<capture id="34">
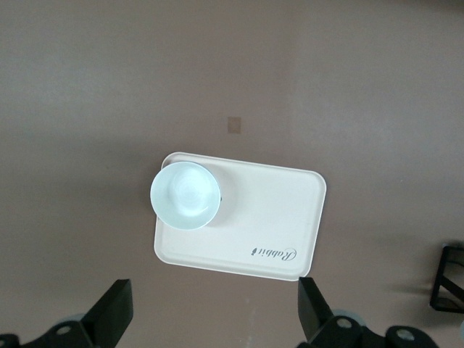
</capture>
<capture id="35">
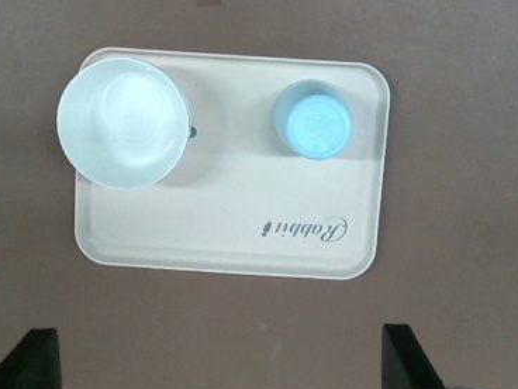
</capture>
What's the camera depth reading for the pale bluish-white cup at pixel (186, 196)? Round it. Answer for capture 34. 52 cm from the camera.
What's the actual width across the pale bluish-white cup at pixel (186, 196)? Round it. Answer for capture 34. Best guess: 12 cm.
